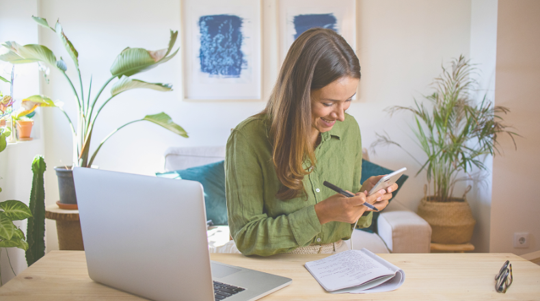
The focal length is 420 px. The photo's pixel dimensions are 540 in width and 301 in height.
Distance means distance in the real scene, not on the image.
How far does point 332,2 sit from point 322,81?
2.05 metres

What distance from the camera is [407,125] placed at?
10.3 ft

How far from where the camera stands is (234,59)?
307 cm

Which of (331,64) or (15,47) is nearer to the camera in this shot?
(331,64)

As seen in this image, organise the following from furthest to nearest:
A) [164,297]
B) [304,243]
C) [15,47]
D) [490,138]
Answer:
[490,138] → [15,47] → [304,243] → [164,297]

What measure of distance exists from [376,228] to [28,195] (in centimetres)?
222

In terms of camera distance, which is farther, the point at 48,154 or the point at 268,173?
the point at 48,154

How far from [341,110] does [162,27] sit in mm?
2202

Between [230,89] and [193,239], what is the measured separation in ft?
7.87

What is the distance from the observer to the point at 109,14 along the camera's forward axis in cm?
303

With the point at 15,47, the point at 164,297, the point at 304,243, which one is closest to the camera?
the point at 164,297

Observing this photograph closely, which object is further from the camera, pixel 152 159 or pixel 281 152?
pixel 152 159

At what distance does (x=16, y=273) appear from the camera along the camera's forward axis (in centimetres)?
247

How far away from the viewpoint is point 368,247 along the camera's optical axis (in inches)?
91.9

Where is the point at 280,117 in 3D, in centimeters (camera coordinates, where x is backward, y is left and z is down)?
(-126, -3, -10)

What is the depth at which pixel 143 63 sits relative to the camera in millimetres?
2446

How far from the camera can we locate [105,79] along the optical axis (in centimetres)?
306

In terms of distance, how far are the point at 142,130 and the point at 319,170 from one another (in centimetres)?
204

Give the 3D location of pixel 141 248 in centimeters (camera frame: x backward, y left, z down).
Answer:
(-85, 26, 20)

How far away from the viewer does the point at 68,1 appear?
9.88 feet

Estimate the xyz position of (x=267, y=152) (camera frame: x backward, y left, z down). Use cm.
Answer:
(-130, 1, 1)

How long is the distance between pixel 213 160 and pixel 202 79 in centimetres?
65

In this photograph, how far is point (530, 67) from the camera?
276 centimetres
